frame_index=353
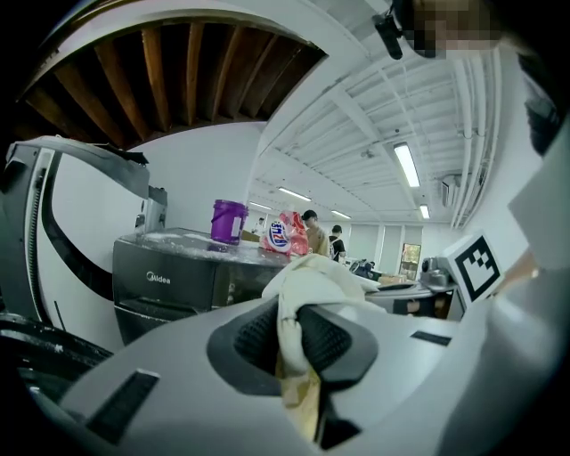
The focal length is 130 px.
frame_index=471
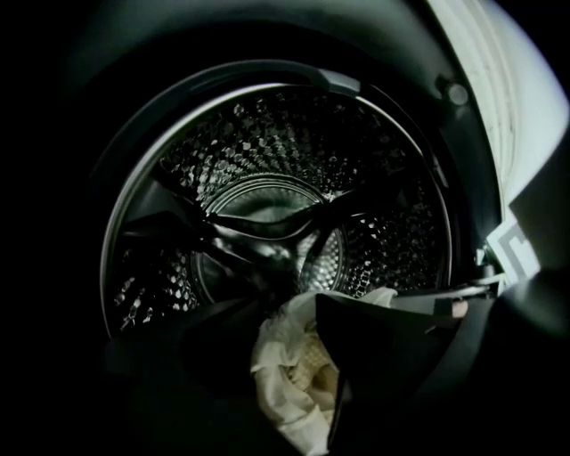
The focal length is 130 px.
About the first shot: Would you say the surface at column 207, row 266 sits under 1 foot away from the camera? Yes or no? Yes.
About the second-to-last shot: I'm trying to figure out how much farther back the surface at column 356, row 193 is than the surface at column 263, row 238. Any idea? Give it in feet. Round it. 9
